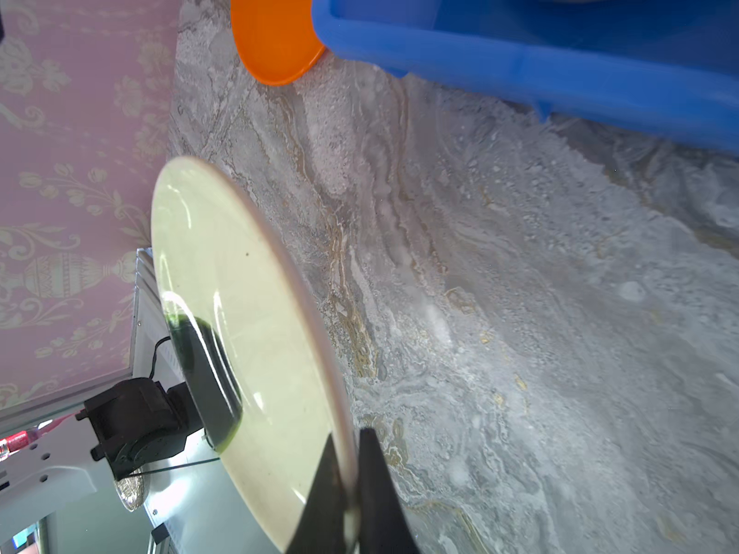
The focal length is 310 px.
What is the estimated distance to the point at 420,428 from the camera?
0.876 ft

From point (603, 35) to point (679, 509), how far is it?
242 millimetres

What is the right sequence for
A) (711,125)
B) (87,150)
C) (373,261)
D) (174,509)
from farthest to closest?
(174,509)
(87,150)
(373,261)
(711,125)

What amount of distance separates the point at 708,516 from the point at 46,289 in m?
0.764

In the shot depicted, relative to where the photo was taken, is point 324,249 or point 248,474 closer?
point 248,474

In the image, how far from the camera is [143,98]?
0.447 metres

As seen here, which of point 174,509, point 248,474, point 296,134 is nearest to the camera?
point 248,474

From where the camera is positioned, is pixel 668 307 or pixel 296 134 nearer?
pixel 668 307

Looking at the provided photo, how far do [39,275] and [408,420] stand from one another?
59.1 centimetres

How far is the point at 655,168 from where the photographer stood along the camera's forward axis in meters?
0.168

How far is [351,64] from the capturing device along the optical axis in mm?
251

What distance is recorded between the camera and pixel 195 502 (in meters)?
0.544

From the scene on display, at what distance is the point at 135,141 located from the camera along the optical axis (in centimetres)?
46.5

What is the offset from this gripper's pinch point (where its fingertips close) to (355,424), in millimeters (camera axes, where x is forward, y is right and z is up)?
(211, -7, -86)

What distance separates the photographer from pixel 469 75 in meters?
0.118

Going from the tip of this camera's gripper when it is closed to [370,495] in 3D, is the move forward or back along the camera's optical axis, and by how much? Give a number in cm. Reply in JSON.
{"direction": "back", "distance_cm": 2.8}

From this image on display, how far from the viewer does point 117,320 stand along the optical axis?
1.920 ft

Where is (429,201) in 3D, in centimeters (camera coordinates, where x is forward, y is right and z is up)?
(23.2, 4.4, 5.2)

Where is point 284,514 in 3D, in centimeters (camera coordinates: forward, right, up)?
(13.7, -3.8, -9.8)

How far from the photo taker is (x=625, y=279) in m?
0.181

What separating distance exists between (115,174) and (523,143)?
22.55 inches

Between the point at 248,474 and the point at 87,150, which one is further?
the point at 87,150

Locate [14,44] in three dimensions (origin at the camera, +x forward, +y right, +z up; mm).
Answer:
(328, -412, 253)

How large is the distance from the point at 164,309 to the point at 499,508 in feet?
0.869

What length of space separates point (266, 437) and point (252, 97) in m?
0.315

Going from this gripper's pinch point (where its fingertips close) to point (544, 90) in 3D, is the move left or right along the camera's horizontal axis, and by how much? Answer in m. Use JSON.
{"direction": "right", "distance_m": 0.065}

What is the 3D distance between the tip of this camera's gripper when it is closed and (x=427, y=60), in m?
0.136
